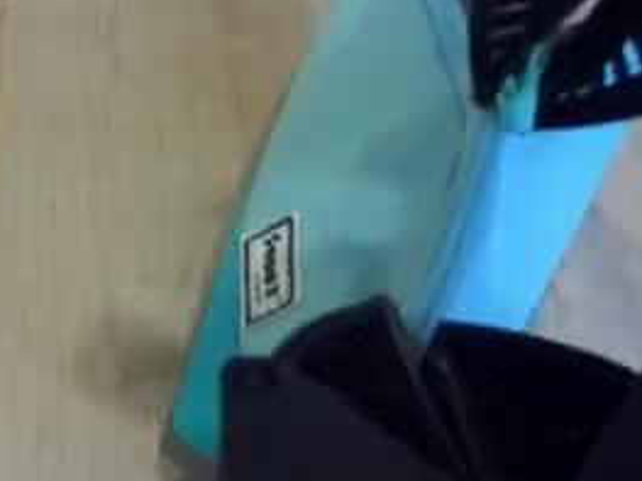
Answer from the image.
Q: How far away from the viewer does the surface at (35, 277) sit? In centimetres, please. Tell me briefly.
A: Around 27.6 centimeters.
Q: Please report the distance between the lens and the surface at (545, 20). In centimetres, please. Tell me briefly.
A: The depth is 23.3 centimeters.
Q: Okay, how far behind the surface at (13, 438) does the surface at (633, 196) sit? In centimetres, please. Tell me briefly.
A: It's 16.6 centimeters farther away.
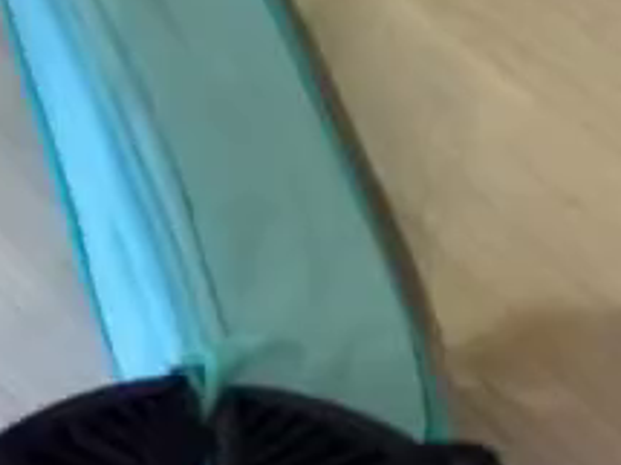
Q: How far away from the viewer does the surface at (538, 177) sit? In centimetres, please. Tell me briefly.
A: Around 31.1 centimeters.
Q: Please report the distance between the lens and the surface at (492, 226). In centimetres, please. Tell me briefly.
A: The depth is 31.2 centimeters.
